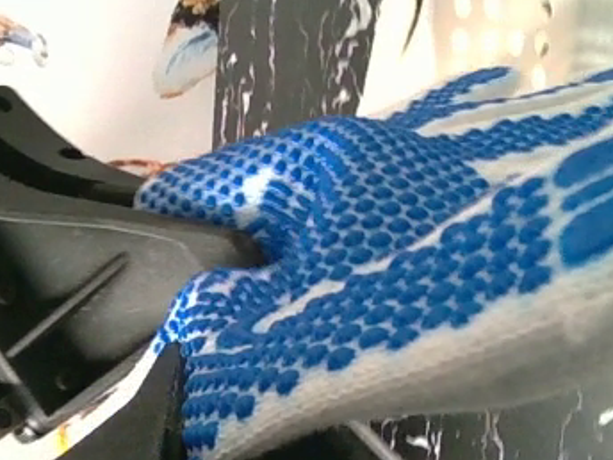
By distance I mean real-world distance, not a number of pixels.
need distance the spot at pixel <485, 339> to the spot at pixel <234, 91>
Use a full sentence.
A straight line from the spot at pixel <485, 339> to the spot at pixel <234, 91> would be 62.3 centimetres long.
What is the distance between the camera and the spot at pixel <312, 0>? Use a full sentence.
Measured from the camera, the spot at pixel <312, 0> is 54.5 centimetres away.
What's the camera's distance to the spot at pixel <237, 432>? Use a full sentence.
The image puts the spot at pixel <237, 432> at a depth of 8.8 centimetres.
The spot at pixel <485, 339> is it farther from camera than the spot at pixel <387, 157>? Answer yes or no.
No.
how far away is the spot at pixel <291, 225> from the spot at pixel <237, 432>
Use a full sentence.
From the spot at pixel <237, 432> to the spot at pixel <291, 225> it is 6.4 centimetres.
